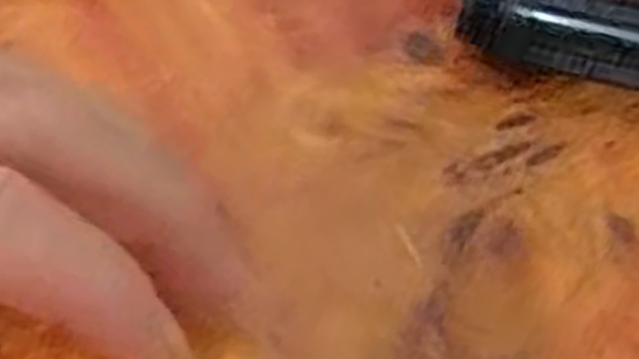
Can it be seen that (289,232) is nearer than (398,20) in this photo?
Yes

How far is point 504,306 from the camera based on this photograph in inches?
9.55

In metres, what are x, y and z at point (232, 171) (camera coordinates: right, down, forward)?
(-0.020, -0.002, 0.263)

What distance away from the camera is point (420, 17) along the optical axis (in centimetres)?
29.4

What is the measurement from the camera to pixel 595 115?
0.277 meters

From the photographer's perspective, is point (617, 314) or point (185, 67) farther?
point (185, 67)

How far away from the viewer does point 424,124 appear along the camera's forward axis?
27.4 centimetres

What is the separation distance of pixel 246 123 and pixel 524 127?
6.6 cm

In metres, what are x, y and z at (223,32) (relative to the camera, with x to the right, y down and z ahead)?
(-0.024, -0.037, 0.290)

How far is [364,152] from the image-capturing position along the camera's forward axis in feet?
0.876

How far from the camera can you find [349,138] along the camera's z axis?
0.885 feet

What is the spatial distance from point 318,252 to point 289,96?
45 mm

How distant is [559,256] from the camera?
25.3cm

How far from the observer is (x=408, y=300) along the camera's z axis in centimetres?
24.4

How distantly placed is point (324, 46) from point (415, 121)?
0.105 feet

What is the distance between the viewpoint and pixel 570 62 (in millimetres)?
280

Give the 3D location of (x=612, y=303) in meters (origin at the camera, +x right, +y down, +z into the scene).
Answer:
(0.063, 0.027, 0.247)

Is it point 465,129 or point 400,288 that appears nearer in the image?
point 400,288

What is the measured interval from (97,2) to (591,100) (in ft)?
0.412

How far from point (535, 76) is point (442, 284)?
0.210ft
